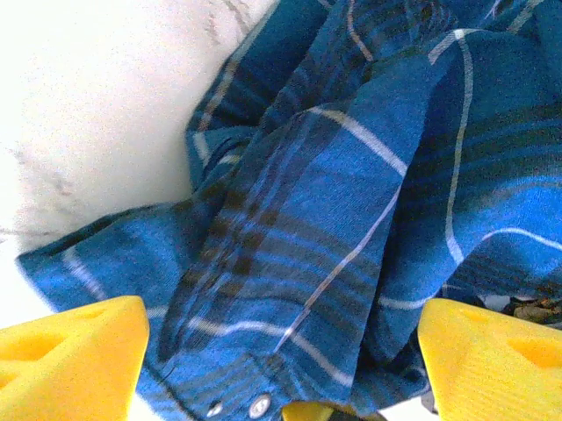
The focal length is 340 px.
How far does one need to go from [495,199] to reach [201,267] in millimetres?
106

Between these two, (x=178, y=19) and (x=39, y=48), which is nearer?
(x=39, y=48)

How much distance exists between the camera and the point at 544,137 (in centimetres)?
11.3

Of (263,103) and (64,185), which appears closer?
(64,185)

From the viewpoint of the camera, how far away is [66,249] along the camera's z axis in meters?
0.12

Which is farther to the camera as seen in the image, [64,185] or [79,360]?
[64,185]

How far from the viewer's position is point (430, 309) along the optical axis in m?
0.09

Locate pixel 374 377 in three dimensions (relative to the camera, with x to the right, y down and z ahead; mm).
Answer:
(48, 85, 173)

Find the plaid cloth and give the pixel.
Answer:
[351,220]

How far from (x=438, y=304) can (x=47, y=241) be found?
13.0 centimetres

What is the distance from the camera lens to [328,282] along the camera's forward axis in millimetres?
139

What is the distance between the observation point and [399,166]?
0.390 feet

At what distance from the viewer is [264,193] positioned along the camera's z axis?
0.12 metres

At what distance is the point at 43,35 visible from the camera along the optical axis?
108 mm

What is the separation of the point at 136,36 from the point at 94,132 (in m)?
0.04

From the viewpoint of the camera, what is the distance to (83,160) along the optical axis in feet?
0.41

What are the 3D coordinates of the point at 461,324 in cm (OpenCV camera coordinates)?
(4.0, 2.5, 7.5)
